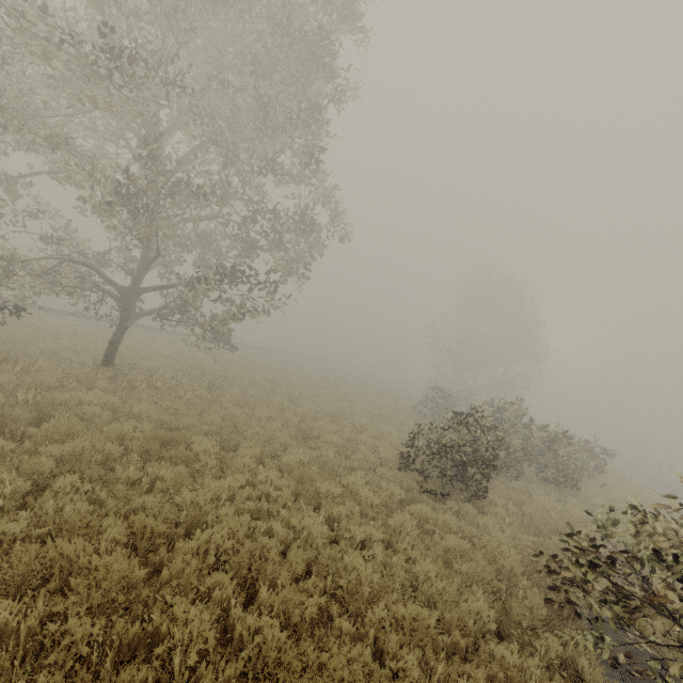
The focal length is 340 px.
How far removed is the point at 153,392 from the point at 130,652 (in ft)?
32.8

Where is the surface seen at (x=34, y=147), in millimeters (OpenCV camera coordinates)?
(-11237, -7094, 12508)

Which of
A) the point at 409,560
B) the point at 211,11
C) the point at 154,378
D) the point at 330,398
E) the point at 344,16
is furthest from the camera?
the point at 330,398

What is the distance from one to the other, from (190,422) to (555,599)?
31.6 feet

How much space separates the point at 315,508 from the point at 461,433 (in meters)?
5.41

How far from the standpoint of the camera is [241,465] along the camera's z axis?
8047 mm

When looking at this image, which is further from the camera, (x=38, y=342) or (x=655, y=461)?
(x=655, y=461)

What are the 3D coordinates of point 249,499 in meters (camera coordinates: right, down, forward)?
(-2.01, 3.45, 7.43)

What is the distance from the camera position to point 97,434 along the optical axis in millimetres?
7914

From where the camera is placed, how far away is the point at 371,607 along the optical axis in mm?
5258

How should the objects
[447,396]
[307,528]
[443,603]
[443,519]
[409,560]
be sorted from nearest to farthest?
[443,603]
[307,528]
[409,560]
[443,519]
[447,396]

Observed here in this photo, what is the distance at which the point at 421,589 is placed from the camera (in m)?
5.79

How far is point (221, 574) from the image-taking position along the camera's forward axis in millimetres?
4680

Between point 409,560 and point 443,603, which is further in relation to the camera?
point 409,560

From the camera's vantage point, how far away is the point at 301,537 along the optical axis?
5.91m

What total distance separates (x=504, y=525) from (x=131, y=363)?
15.6 metres

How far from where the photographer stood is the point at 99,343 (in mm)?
19438

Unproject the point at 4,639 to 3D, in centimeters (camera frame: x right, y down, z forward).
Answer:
(-337, 299, 342)

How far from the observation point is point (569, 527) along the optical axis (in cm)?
588

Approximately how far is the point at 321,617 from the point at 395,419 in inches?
629

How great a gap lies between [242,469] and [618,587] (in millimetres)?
7217

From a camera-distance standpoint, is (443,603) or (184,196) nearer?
(443,603)
